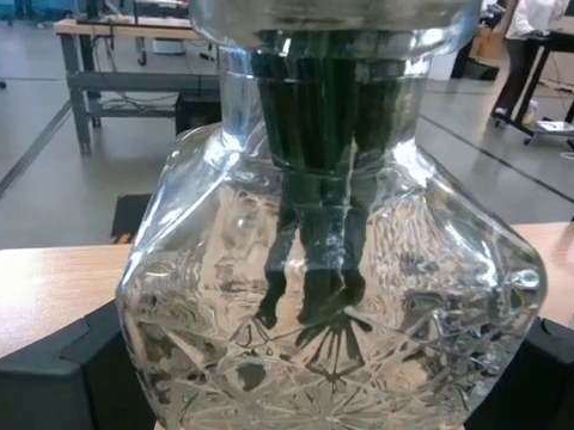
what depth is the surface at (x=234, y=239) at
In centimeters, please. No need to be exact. Approximately 6 cm.
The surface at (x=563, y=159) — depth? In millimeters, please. It's about 3452 mm away.
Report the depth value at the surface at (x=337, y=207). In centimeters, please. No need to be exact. About 6 cm from the camera.
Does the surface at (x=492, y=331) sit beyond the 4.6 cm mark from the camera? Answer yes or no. yes
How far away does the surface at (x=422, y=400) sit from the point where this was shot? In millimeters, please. Roughly 66 mm.
